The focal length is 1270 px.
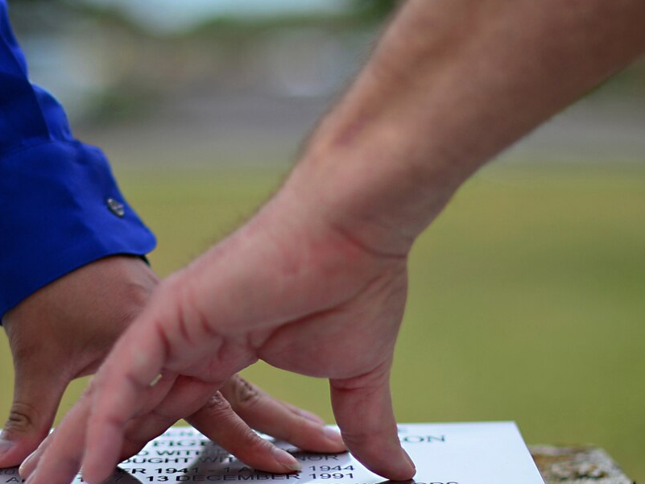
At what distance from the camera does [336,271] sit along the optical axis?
1232 mm

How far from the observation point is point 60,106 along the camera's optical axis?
5.76 feet

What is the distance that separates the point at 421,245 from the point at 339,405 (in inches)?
356

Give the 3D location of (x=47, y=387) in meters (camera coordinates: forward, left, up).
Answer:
(1.60, 0.35, -0.19)

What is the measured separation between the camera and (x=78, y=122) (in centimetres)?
2621

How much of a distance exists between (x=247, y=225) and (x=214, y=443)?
52 cm

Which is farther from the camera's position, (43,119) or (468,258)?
(468,258)

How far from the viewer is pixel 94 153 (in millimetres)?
1729

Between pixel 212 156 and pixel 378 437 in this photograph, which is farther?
pixel 212 156

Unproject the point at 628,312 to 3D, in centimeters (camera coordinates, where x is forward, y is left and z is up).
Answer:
(785, -181, -43)

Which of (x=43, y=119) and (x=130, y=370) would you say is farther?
(x=43, y=119)

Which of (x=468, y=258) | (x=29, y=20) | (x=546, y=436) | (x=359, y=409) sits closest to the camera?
(x=359, y=409)

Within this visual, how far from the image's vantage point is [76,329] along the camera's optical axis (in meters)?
1.60

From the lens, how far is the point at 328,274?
123 centimetres

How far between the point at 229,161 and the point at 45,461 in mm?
17717

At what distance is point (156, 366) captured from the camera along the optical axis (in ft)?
4.04

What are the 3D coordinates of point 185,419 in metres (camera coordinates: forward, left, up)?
(1.53, 0.17, -0.22)

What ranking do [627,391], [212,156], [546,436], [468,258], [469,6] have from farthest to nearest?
[212,156] → [468,258] → [627,391] → [546,436] → [469,6]

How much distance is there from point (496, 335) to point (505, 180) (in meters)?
9.42

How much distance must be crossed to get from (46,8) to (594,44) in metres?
35.4

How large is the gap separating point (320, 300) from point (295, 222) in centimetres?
9

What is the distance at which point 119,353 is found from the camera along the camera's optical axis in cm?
123

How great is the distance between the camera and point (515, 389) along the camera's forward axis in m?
5.81
